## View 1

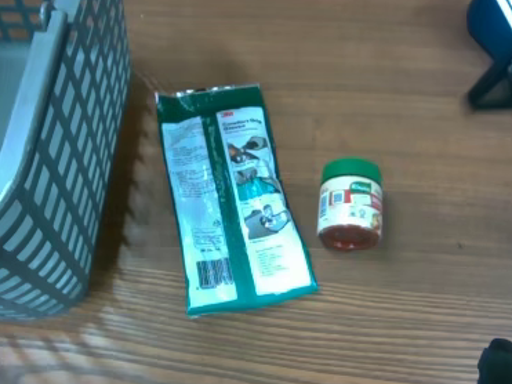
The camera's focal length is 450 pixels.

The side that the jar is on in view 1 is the right.
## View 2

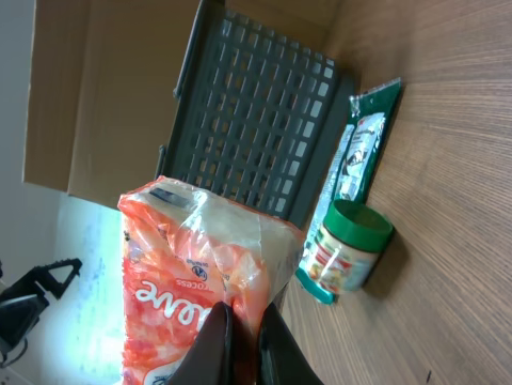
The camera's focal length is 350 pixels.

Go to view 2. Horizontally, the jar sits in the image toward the right.
